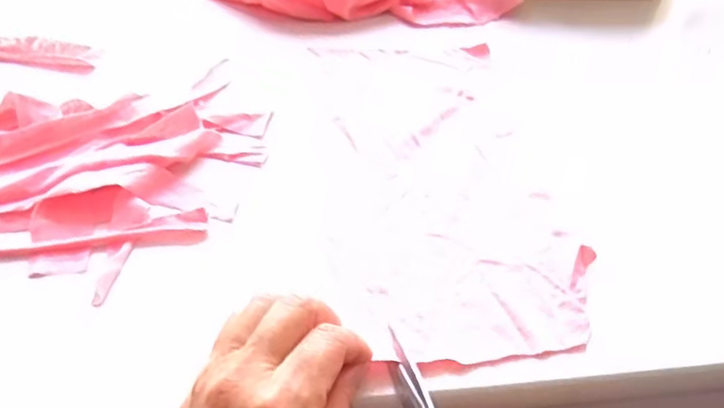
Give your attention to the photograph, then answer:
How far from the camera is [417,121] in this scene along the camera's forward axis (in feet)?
1.554

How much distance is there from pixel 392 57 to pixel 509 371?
0.296 m

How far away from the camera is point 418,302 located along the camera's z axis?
359 millimetres

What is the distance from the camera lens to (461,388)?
0.326m

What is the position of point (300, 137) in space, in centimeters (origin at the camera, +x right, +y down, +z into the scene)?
(-4.4, -4.7, 45.2)

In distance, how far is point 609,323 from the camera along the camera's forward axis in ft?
1.174

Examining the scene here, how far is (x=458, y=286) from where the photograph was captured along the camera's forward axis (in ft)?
1.210

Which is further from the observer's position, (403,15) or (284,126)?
(403,15)

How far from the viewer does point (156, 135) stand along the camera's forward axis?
42.9cm

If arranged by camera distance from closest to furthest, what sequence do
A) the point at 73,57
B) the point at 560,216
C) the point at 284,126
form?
1. the point at 560,216
2. the point at 284,126
3. the point at 73,57

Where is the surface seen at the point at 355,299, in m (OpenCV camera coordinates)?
(-0.004, 0.053, 0.356)

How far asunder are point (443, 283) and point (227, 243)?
13.0 cm

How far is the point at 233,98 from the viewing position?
48.0cm

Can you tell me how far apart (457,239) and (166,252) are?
175mm

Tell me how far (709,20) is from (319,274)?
0.481 metres

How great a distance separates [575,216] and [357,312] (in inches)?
6.47

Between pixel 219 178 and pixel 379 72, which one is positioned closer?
pixel 219 178

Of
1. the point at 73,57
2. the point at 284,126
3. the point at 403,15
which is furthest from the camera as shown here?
the point at 403,15

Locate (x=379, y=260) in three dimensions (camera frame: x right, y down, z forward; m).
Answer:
(0.010, 0.033, 0.378)

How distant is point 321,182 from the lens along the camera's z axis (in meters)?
0.421

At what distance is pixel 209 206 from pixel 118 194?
5.5 cm

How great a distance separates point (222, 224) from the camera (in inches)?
15.48

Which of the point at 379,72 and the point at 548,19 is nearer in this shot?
the point at 379,72
